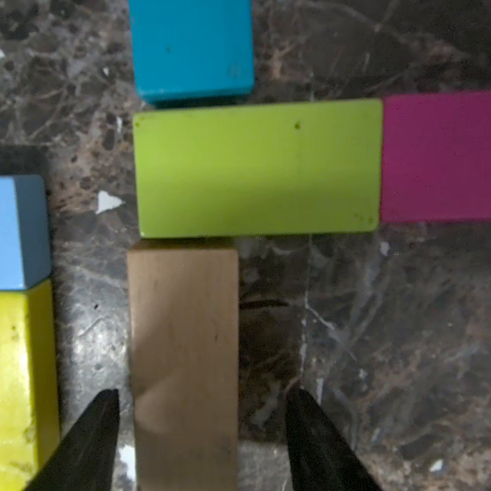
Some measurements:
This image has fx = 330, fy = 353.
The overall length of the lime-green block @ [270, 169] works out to 6 cm.
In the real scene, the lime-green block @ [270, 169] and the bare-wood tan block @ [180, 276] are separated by 3 cm, point to point.
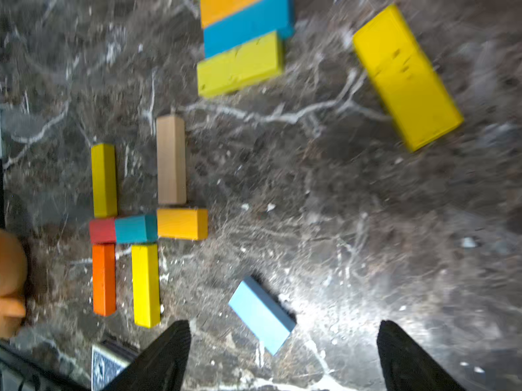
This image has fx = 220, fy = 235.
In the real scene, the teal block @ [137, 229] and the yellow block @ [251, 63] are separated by 22 cm, point to point.
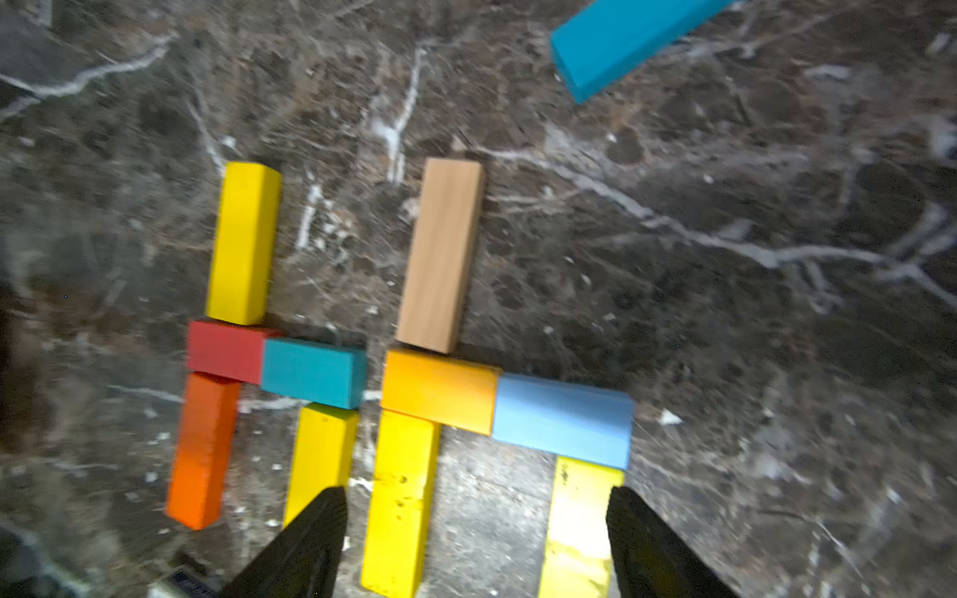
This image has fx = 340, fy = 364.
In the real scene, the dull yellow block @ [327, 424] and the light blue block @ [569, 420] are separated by 13 cm, point to point.
